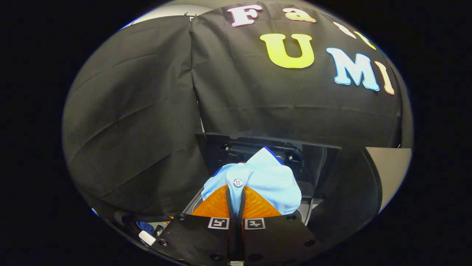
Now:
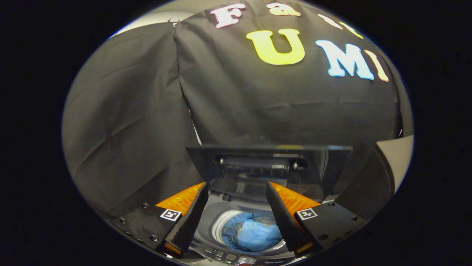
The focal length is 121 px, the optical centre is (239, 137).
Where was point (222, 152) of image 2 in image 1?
[229, 141]
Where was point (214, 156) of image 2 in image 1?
[220, 144]
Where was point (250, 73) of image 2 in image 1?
[260, 73]
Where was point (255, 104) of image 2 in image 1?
[261, 103]
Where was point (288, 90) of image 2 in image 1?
[294, 92]
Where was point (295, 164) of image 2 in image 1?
[290, 157]
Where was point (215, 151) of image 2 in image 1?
[222, 139]
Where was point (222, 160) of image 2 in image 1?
[227, 148]
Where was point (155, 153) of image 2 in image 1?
[159, 140]
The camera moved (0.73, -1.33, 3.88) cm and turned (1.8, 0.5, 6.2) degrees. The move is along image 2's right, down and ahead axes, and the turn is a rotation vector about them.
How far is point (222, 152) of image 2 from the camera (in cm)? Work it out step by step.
In image 1: (229, 141)
Lens distortion: small
Without the rotation = (229, 141) rotated by (-1.8, -0.5, -6.2) degrees = (229, 146)
Shift in x = 229 - 222 = 7 px, too small to triangulate
Estimated depth ≈ 24.5 cm
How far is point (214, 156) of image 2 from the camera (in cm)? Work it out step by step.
In image 1: (220, 144)
Lens distortion: small
Without the rotation = (220, 144) rotated by (-1.8, -0.5, -6.2) degrees = (220, 150)
Shift in x = 220 - 214 = 6 px, too small to triangulate
Estimated depth ≈ 25.9 cm
